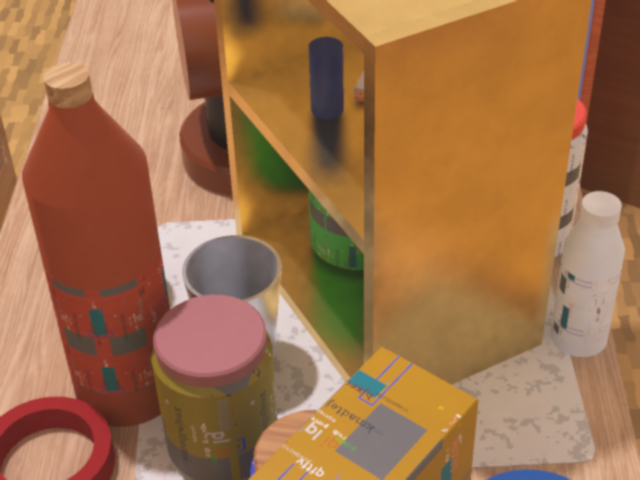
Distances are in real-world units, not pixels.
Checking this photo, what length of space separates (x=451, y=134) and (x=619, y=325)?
63.22 inches

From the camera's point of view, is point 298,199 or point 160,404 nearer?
point 160,404

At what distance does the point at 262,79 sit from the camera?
100.7 cm

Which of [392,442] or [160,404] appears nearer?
[392,442]

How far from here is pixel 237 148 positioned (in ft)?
3.46

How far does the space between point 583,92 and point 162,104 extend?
3.790 ft

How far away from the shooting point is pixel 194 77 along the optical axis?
1.09 metres

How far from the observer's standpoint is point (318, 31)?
1.02 metres

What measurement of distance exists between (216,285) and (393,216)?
0.719ft

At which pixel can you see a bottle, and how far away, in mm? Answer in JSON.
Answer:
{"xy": [98, 247], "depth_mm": 839}

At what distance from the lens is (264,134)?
0.97 metres

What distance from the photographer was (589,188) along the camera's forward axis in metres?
2.61

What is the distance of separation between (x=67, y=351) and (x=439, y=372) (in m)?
0.30

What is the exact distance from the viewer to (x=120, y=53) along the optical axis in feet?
4.52

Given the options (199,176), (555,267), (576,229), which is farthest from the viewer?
(199,176)

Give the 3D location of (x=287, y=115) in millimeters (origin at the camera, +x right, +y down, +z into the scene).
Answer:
(-26, -100, 968)

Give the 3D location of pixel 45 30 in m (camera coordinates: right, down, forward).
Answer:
(-0.723, -0.552, 3.162)

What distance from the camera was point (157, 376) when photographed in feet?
2.85
